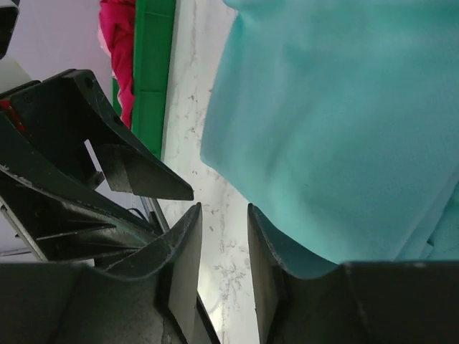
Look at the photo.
If you stood behind the camera looking the way it points, which hand would be on the side of the teal cloth at 332,127: left or right?
1: right 2: left
1
Turning the camera which way, right or left, would succeed in moving the green plastic tray at 153,13 toward the centre of the frame?
1: left 2: right
1
Which side of centre would the teal cloth at 332,127 appear on in a copy of this photo wrongly mirrored left-to-right twice, left or right?
1: right 2: left
1
